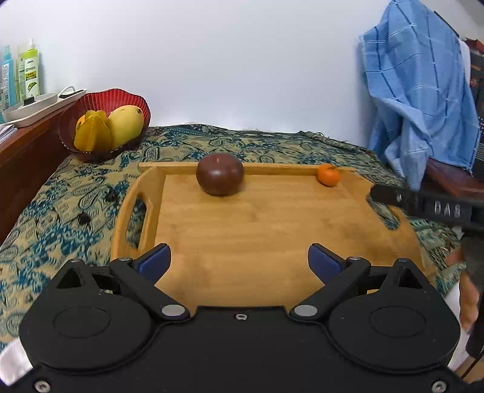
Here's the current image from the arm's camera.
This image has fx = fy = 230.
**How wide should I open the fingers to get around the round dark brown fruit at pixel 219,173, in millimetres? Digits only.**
65

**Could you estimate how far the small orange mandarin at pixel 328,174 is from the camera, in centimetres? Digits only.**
34.4

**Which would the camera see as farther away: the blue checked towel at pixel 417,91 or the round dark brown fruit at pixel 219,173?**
blue checked towel

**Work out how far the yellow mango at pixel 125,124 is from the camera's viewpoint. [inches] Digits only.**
15.0

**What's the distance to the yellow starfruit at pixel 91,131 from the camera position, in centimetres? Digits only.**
33.0

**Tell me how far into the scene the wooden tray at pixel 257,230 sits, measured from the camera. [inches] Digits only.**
10.3

